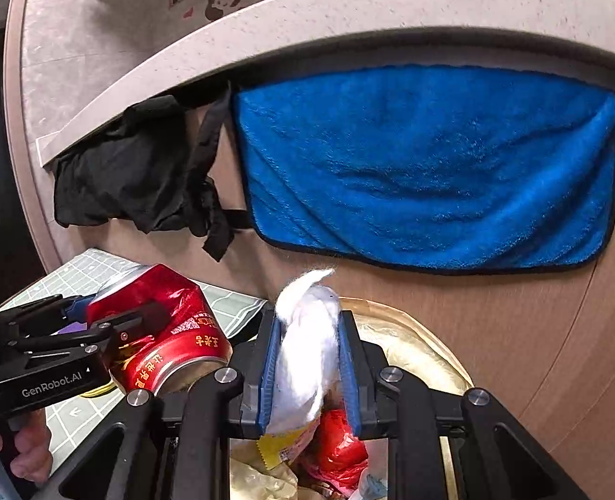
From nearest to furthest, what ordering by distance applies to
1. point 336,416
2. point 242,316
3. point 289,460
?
point 289,460 < point 336,416 < point 242,316

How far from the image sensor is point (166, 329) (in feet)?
0.496

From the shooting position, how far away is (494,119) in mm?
164

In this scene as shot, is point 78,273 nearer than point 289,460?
No

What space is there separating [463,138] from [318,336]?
0.573 ft

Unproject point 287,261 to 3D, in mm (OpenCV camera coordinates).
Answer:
(-23, 13, 327)

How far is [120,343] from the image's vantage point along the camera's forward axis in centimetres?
13.0

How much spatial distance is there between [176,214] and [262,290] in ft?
0.528

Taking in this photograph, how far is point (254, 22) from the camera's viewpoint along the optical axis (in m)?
0.195

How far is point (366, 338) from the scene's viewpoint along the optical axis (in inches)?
11.18

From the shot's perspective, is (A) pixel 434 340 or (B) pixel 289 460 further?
(A) pixel 434 340

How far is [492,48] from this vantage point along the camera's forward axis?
143 millimetres

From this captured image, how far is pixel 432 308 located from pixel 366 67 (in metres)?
0.228

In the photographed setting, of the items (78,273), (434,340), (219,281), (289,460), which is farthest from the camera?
(78,273)

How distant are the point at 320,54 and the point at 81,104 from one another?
3.552 ft

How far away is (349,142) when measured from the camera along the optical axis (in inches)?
8.86

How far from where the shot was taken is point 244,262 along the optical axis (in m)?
0.364

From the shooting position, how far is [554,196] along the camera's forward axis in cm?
16.0

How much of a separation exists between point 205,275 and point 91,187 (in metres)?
0.360

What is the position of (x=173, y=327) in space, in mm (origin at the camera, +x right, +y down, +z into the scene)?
(-75, 44, 148)

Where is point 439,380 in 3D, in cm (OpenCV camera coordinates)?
(11.9, 11.8, 22.6)

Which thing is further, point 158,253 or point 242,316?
point 158,253

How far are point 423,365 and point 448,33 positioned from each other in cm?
28.0
